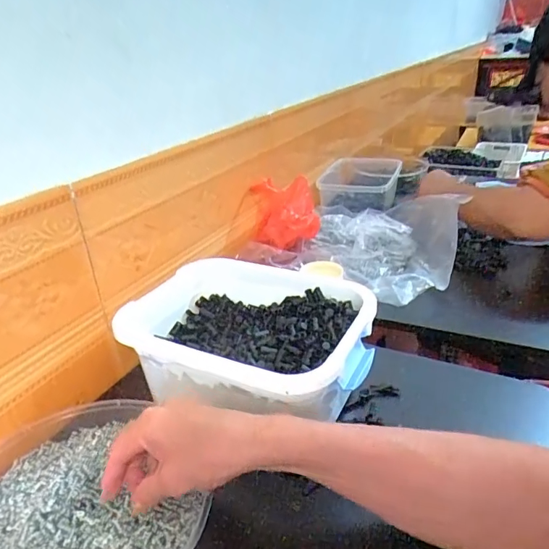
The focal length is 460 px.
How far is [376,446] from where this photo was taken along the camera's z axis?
354mm

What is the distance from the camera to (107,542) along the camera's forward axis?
14.82 inches

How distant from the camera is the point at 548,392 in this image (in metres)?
0.528

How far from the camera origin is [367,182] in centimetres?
127.2

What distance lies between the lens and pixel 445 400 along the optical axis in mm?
546

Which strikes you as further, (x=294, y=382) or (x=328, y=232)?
(x=328, y=232)

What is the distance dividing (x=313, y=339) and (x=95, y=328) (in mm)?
263

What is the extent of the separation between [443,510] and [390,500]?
0.039m

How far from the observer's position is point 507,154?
2.043 m

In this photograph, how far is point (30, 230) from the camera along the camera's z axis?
44.9cm

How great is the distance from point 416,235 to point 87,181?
575 mm

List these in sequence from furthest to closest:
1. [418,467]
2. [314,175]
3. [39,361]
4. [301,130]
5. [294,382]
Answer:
[314,175]
[301,130]
[39,361]
[294,382]
[418,467]

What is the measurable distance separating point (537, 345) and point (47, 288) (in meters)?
0.607

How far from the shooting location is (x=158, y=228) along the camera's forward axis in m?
0.627

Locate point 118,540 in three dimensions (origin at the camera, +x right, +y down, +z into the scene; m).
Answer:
(-0.129, 0.219, 0.379)

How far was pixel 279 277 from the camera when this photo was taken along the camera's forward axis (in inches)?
22.70

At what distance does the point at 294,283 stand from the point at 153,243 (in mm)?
201

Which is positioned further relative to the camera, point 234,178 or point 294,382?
point 234,178

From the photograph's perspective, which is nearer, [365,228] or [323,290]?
[323,290]

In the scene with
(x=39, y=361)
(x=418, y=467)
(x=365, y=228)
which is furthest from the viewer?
(x=365, y=228)

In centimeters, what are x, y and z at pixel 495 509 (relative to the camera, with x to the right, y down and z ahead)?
(16.1, 17.1, 33.5)

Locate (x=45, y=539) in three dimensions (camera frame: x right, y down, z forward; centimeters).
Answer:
(-18.3, 21.2, 36.8)

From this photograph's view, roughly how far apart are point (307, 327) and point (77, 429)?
10.70 inches
